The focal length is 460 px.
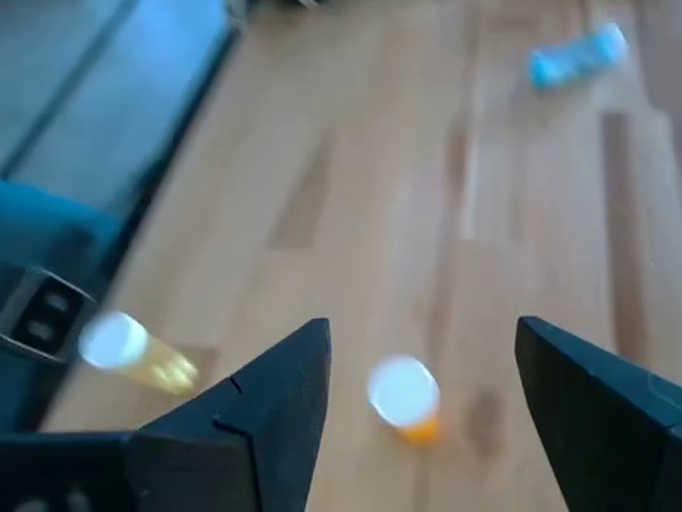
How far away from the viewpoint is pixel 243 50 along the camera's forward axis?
17.10 inches

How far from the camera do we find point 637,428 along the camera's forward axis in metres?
0.060

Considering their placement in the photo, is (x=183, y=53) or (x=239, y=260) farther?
(x=183, y=53)

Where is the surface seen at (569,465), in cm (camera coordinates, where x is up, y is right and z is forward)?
(-3.8, 4.1, 7.9)

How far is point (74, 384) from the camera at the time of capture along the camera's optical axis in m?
0.294

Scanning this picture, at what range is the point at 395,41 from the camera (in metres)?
0.391

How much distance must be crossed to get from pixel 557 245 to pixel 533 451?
0.385 ft

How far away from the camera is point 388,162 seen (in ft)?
1.065

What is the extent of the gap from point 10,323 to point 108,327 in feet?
0.238

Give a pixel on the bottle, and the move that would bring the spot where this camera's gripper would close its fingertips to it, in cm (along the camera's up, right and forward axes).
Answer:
(404, 394), offset (-3.7, 0.4, 7.6)

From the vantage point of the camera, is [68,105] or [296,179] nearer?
[296,179]

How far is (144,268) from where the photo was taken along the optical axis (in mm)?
328

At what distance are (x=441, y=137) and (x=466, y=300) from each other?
0.130 m

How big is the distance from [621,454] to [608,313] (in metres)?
0.199

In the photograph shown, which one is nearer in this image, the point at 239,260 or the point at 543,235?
the point at 543,235

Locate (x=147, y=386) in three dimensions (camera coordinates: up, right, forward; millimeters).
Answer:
(-76, -113, 282)

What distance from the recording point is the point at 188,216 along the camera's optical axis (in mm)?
343

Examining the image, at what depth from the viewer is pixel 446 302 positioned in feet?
0.855
